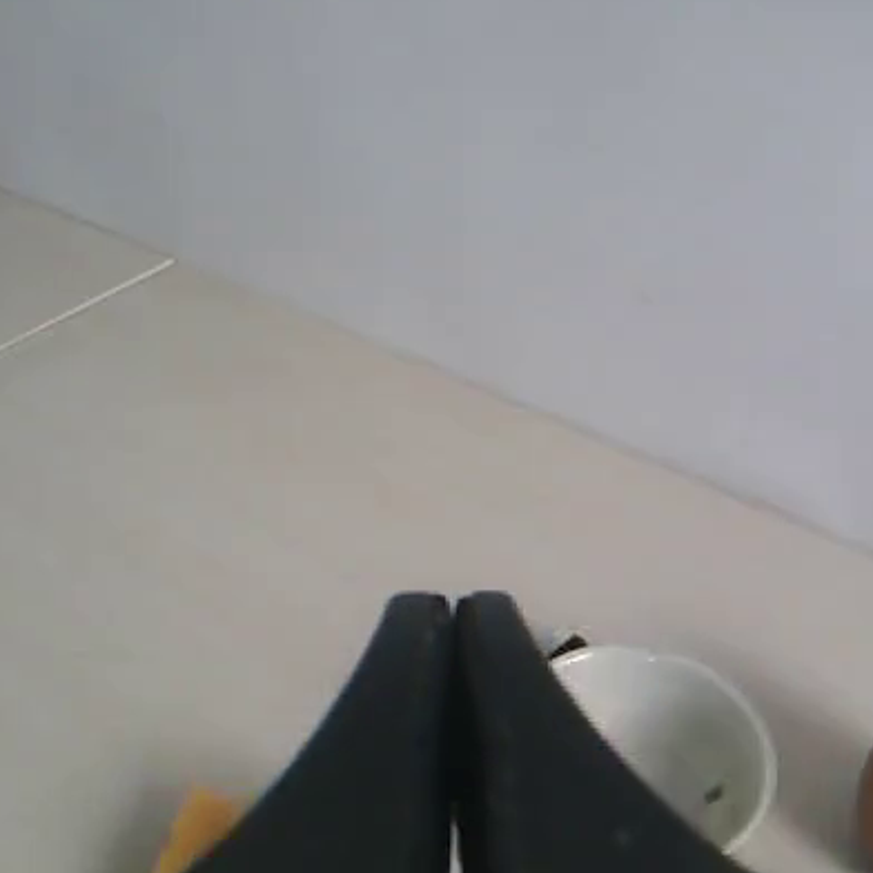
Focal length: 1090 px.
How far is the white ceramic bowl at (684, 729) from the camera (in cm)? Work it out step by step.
Real span ≈ 10.9 cm
Edges: (601, 646), (765, 809)
Apparent span = sqrt((765 - 601)^2 + (809 - 646)^2) = 231 px
Depth = focal length * real span / apparent span = 1090 * 10.9 / 231 = 51.4 cm
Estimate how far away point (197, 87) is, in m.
0.88
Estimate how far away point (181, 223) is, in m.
1.00
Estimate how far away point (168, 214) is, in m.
1.01
